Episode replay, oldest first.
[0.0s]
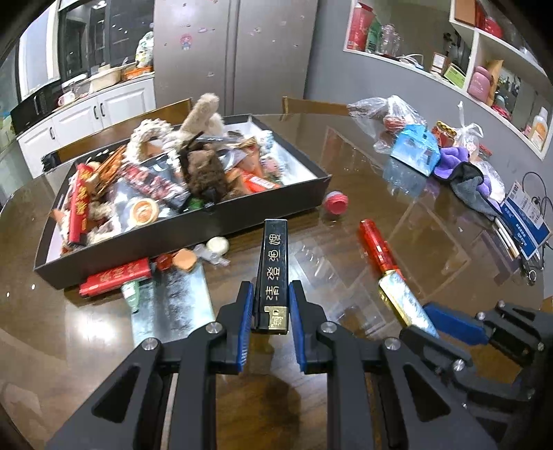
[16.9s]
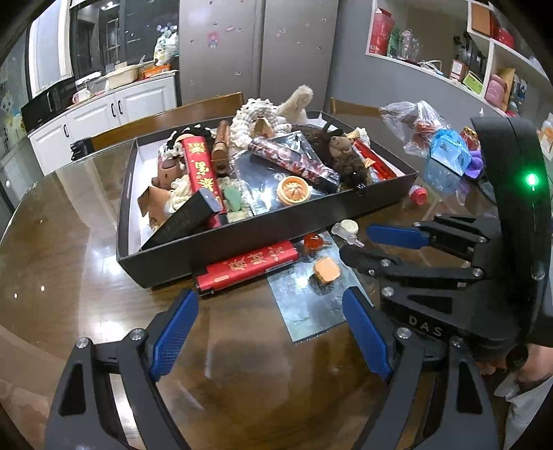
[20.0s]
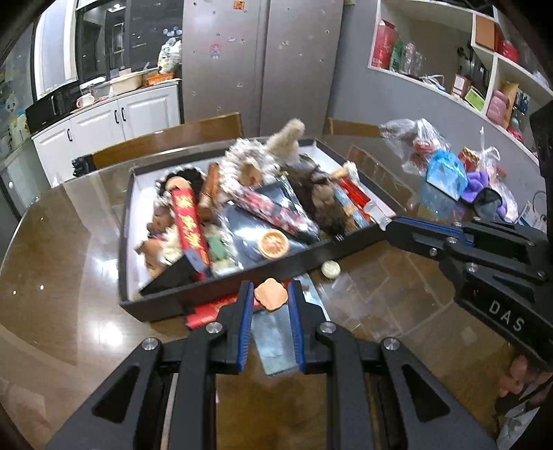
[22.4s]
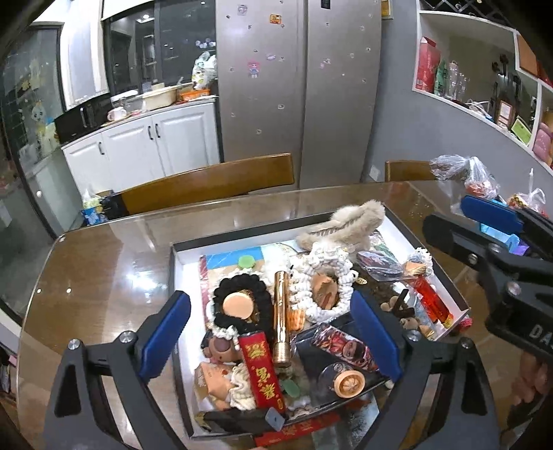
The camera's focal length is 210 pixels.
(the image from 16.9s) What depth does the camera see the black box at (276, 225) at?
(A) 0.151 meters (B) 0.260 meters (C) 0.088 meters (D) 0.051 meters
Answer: A
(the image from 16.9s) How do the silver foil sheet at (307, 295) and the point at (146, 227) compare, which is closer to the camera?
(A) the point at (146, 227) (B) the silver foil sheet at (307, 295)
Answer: B
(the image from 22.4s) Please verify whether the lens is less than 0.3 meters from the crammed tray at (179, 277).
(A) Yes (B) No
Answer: A
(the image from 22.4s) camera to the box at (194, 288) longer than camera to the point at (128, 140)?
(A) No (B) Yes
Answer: A
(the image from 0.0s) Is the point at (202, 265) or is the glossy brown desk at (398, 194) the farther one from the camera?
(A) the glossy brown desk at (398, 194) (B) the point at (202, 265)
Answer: A
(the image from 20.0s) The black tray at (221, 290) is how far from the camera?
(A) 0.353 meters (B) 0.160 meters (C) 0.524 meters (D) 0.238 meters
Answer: B
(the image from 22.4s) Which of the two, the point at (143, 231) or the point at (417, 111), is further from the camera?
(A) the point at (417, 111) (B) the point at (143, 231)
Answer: A
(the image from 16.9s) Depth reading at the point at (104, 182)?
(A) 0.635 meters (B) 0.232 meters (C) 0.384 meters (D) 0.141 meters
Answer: B
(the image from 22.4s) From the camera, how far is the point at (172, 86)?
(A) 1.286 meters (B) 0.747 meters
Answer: A
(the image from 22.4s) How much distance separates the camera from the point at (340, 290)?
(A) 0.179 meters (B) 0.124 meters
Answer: A
